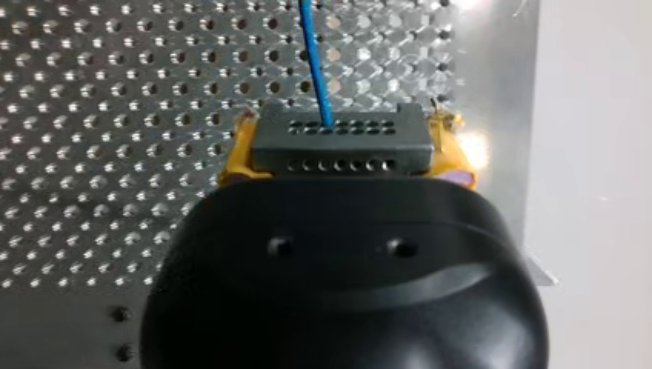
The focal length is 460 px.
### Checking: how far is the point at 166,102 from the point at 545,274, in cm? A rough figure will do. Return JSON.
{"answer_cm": 30}

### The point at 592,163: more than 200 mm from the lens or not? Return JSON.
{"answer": true}

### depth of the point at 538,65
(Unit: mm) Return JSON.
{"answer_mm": 312}

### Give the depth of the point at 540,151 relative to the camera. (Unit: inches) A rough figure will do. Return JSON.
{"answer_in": 13}

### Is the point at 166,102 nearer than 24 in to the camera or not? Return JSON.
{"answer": true}

